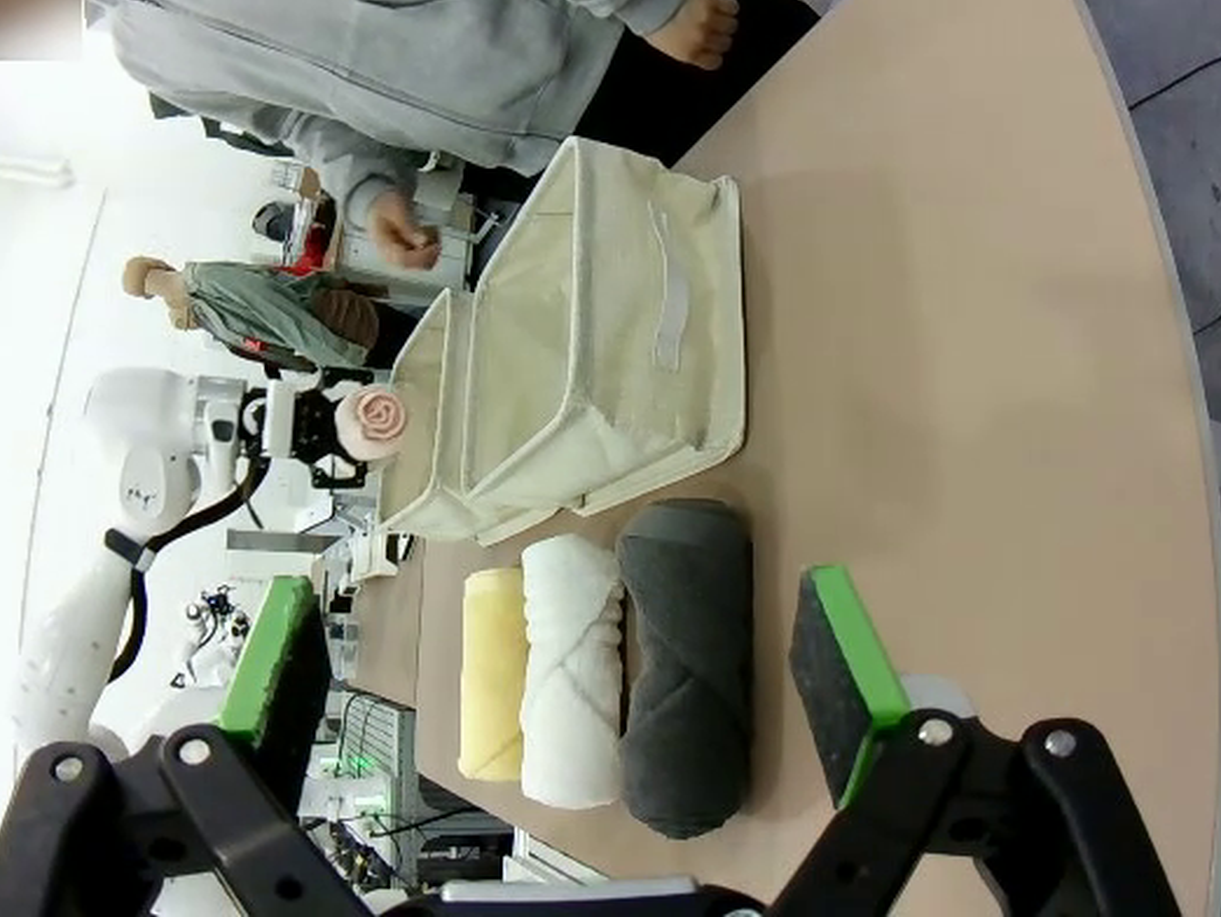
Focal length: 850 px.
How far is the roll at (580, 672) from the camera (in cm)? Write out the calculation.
Physical size ~ 7.3 cm
Edge pixels: (527, 671), (621, 673)
Size in pixels = sqrt((621 - 527)**2 + (673 - 671)**2) = 94 px
Distance from the camera = focal length * physical size / size in pixels = 850 * 7.3 / 94 = 66.0 cm
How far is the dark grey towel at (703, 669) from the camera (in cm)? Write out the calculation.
Physical size ~ 6.8 cm
Edge pixels: (641, 670), (751, 669)
Size in pixels = sqrt((751 - 641)**2 + (670 - 669)**2) = 110 px
Distance from the camera = focal length * physical size / size in pixels = 850 * 6.8 / 110 = 52.5 cm
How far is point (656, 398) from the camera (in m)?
0.549
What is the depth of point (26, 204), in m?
5.443
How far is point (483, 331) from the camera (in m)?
0.805
